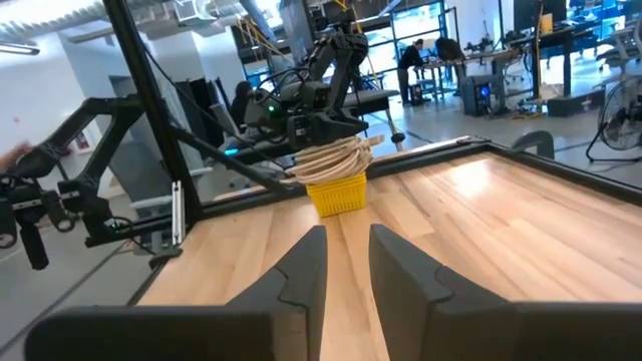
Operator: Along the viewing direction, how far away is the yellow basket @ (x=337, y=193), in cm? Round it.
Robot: Looks like 62cm.
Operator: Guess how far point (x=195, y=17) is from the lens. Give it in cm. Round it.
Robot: It's 490cm away.
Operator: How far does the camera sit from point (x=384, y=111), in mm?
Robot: About 1396mm.
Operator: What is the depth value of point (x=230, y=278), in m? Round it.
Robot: 0.51m, roughly.
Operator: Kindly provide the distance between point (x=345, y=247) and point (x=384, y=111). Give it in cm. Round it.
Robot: They're about 100cm apart.
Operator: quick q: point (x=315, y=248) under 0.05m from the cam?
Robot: Nope
